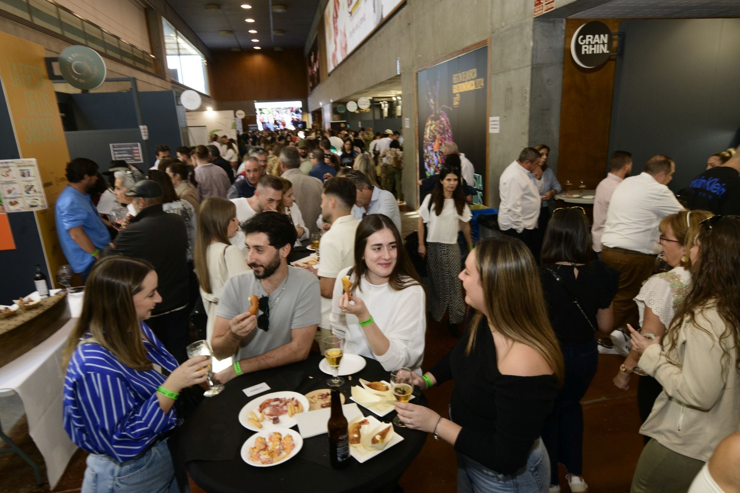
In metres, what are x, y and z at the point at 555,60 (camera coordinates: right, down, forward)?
(2.22, -2.23, 5.11)

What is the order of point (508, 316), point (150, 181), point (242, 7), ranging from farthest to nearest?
1. point (242, 7)
2. point (150, 181)
3. point (508, 316)

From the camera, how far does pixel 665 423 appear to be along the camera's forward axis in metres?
1.75

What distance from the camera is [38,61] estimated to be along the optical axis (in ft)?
15.2

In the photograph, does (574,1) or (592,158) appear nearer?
(574,1)

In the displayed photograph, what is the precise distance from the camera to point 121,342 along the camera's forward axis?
1638 mm

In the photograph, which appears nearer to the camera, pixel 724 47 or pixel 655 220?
pixel 655 220

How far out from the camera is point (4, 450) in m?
2.57

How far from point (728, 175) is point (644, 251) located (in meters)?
1.03

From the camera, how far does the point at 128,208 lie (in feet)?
15.6

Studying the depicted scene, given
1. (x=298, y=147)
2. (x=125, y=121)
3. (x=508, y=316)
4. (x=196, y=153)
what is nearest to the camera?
(x=508, y=316)

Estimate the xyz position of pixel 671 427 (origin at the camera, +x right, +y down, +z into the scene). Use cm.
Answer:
(122, 73, 173)

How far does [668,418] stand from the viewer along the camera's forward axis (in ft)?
5.74

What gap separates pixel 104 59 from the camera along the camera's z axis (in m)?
10.6

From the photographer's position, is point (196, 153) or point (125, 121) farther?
point (125, 121)

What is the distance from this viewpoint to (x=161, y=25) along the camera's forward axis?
51.8ft

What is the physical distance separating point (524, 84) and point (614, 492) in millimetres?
4423

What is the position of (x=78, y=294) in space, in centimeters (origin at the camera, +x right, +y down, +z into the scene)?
(-230, 37, 336)

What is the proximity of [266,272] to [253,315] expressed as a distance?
0.31 metres

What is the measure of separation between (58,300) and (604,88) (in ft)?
20.2

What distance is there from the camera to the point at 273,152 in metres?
8.10

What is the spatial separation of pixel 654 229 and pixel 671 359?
2.52 metres

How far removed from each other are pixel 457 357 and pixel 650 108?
5506 millimetres
